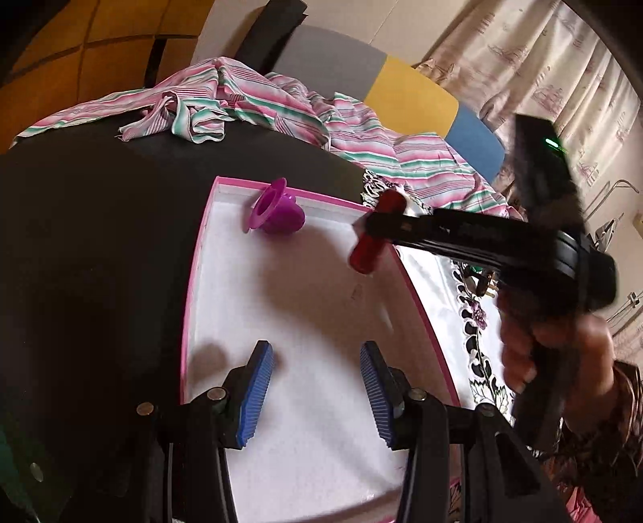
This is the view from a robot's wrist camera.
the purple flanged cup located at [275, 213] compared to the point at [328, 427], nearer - The point at [328, 427].
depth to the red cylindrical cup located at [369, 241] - 18 cm.
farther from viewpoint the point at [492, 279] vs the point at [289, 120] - The point at [289, 120].
